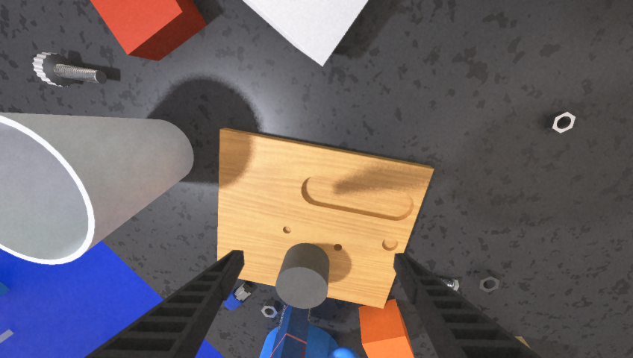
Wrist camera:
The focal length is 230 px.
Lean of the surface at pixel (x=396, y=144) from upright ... 90 degrees
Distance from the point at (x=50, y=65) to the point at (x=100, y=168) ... 133 millimeters
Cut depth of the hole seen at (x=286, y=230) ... 3 millimeters
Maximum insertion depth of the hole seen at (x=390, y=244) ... 4 millimeters
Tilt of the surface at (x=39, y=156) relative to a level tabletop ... 83 degrees
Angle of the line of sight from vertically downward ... 20 degrees
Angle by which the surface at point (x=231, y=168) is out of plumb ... 90 degrees
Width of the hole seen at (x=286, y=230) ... 8 millimeters
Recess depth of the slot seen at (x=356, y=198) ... 7 millimeters
